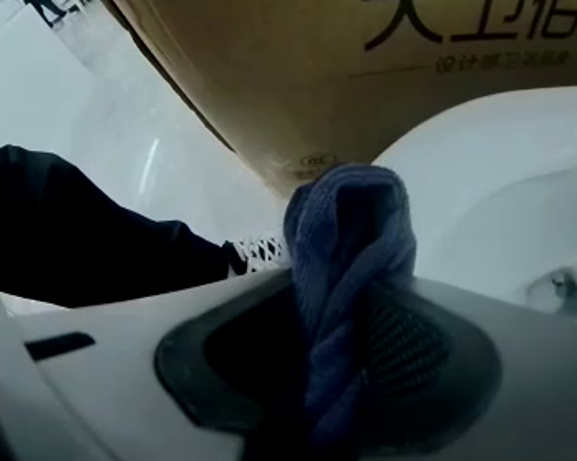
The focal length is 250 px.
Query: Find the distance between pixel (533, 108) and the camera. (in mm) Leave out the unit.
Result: 115
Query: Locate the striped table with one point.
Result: Not in the image.
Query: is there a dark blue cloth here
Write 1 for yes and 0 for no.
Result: 1
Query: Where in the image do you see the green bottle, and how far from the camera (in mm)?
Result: Not found.
